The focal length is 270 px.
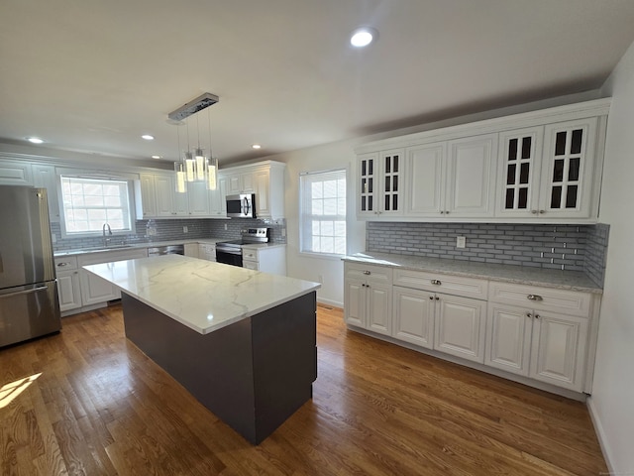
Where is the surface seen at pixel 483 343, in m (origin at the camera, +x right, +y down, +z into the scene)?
(1.42, 0.90, 2.32)

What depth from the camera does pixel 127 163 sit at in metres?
4.73

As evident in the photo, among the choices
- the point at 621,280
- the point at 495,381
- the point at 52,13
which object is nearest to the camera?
the point at 52,13

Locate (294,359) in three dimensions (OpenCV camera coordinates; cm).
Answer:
(-16, 86, 195)

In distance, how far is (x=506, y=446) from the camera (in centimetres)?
166

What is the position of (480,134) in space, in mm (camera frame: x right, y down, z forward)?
(1445, -912, 2414)

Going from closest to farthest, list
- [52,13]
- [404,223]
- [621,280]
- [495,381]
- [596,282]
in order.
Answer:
[52,13], [621,280], [596,282], [495,381], [404,223]

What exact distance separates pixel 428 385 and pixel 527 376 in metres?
0.76

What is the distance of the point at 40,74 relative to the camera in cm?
184

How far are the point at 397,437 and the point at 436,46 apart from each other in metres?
2.39

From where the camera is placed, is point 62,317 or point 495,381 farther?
point 62,317

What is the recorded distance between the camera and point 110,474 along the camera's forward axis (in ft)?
4.98

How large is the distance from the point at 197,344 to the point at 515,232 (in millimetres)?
2905

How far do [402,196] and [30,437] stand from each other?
345 cm

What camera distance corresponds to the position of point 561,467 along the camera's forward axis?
60.0 inches

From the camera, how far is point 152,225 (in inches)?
200

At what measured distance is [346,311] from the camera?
317cm

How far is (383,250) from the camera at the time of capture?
3.42 m

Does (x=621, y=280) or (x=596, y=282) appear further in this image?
(x=596, y=282)

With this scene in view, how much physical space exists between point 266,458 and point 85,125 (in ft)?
11.6

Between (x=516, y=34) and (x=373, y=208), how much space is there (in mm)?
1873

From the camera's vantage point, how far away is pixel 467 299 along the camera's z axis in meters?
2.37

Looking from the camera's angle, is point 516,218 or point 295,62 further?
point 516,218
